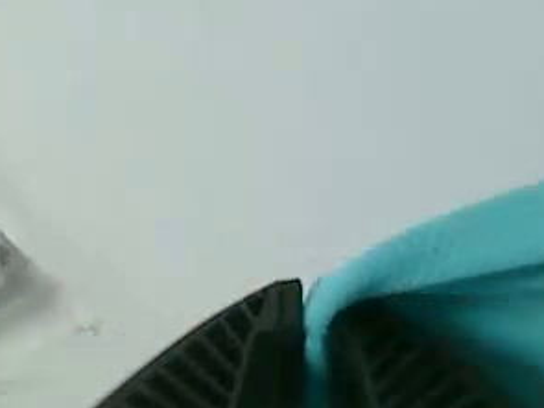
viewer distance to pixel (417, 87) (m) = 0.445
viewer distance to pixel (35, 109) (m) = 0.503
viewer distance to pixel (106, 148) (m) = 0.505
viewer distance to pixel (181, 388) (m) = 0.106
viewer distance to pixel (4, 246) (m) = 0.552
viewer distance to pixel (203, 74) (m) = 0.469
